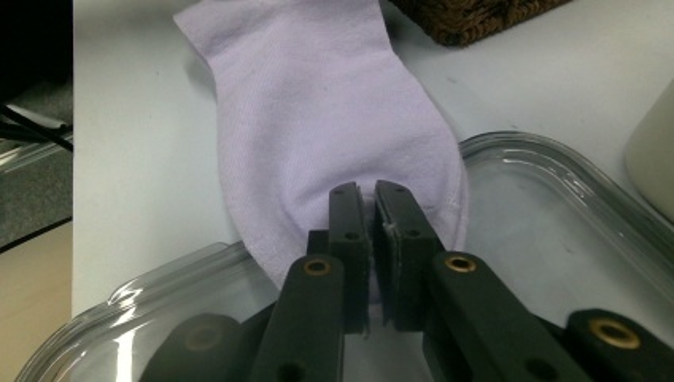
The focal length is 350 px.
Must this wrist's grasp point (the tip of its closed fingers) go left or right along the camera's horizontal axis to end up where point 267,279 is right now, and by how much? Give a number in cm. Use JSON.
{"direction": "left", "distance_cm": 2.9}

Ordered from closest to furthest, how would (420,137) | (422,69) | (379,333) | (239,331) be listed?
1. (239,331)
2. (379,333)
3. (420,137)
4. (422,69)

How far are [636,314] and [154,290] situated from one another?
5.86 inches

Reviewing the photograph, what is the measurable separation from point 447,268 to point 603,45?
0.154 m

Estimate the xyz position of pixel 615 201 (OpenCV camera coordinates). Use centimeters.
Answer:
(9.2, 0.3, 11.2)

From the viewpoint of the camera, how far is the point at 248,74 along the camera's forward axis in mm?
157

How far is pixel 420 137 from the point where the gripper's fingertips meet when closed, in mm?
35

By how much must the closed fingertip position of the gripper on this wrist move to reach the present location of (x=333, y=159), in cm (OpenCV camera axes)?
(-1.0, -1.9, 0.8)

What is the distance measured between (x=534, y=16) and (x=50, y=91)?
1719 millimetres

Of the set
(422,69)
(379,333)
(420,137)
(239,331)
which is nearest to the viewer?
(239,331)

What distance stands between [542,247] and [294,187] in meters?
0.083

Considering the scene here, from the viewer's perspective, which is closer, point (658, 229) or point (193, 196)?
point (658, 229)

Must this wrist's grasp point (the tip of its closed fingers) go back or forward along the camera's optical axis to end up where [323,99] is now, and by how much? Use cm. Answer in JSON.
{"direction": "forward", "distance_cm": 3.3}

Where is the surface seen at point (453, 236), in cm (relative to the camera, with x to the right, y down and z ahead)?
(3.6, 1.3, 10.4)

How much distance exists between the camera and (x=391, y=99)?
14.0 cm

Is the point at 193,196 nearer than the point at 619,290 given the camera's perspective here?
No

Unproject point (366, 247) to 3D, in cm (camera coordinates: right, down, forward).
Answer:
(0.7, 1.2, 7.4)

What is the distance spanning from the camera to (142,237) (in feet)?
0.436

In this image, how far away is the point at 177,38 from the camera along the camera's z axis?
0.674ft

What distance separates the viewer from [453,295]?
0.061 meters

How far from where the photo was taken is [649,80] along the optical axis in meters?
0.140

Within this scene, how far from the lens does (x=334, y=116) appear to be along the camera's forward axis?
0.138 meters

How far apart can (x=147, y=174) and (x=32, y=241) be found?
0.602ft

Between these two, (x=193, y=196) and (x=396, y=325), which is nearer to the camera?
(x=396, y=325)

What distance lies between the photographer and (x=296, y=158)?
0.126 metres

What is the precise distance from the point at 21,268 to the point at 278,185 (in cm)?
24.3

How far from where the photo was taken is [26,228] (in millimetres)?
1008
